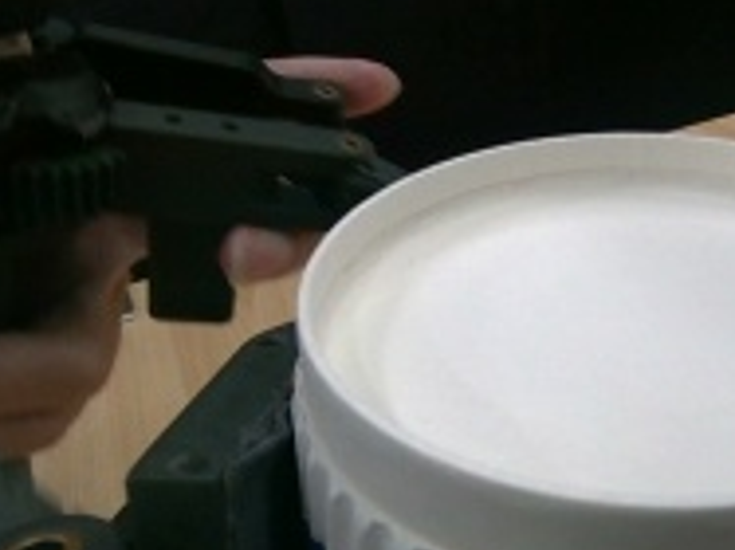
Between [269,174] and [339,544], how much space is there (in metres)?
0.12

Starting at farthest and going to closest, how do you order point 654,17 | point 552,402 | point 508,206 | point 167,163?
point 654,17 → point 167,163 → point 508,206 → point 552,402

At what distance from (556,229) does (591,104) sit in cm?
135.3

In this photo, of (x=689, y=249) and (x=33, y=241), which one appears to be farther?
(x=33, y=241)

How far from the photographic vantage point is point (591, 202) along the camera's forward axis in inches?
3.38

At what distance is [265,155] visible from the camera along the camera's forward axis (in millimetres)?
172

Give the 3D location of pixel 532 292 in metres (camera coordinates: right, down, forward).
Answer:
(0.015, 0.002, 0.075)

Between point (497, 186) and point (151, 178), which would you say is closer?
point (497, 186)

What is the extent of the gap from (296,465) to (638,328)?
33mm

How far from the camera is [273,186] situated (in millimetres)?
174

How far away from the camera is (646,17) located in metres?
1.32

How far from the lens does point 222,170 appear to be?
0.565ft

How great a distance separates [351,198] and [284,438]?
102 millimetres

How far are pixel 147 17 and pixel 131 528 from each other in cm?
114.2

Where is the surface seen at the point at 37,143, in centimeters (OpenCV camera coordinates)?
(-5.5, -2.2, 16.1)

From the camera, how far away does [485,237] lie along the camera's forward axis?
83 millimetres

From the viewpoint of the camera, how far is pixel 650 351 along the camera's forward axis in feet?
0.22

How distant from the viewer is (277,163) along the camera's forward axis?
0.17 meters

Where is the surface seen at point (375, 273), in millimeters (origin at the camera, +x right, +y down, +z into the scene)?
(1, 0, 80)

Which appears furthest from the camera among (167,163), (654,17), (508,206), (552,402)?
(654,17)

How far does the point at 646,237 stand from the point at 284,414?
38 mm

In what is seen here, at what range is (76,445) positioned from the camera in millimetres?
377

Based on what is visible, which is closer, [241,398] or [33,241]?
[241,398]
